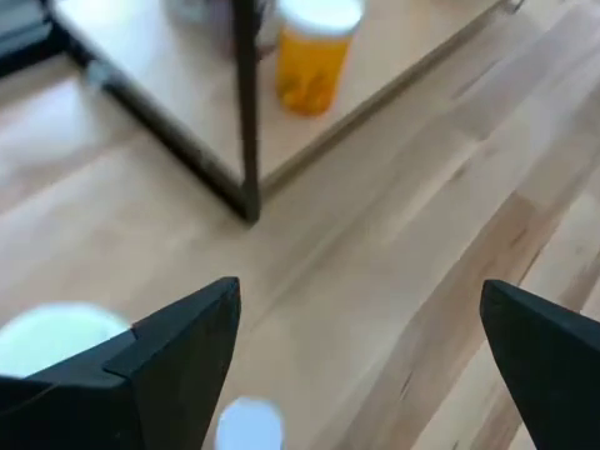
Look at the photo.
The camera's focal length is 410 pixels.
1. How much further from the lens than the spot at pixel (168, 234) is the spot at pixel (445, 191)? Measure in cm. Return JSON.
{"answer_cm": 5.1}
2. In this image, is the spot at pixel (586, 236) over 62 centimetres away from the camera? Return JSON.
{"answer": false}
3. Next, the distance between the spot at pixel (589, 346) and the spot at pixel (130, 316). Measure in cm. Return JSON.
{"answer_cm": 21.4}
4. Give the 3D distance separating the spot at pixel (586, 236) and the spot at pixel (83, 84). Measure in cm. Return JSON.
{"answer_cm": 38.8}
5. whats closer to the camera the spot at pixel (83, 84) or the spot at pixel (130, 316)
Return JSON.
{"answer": "spot at pixel (130, 316)"}
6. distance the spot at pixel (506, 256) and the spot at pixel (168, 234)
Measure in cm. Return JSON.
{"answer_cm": 23.1}
